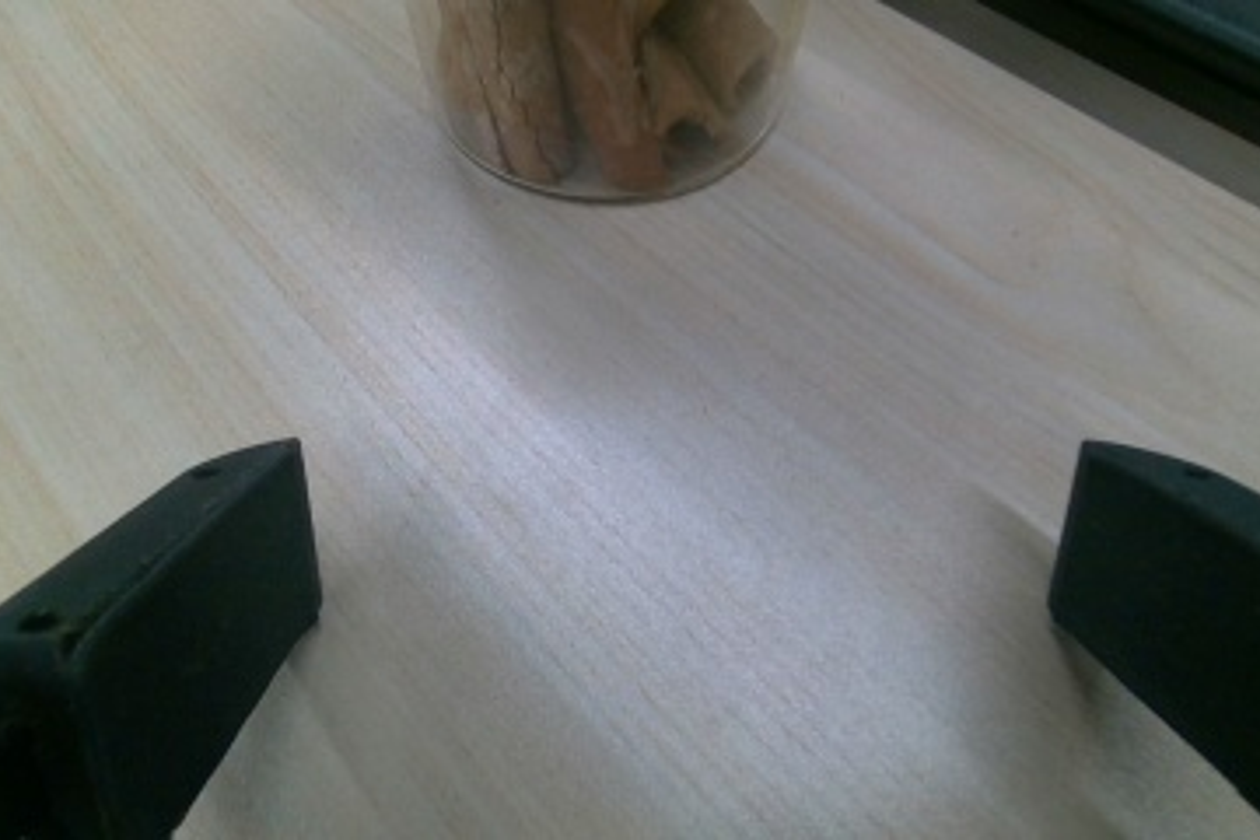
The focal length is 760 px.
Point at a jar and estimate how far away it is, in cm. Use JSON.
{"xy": [607, 96], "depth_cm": 11.0}
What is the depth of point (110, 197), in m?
0.127
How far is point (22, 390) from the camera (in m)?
0.111
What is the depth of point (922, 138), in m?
0.133
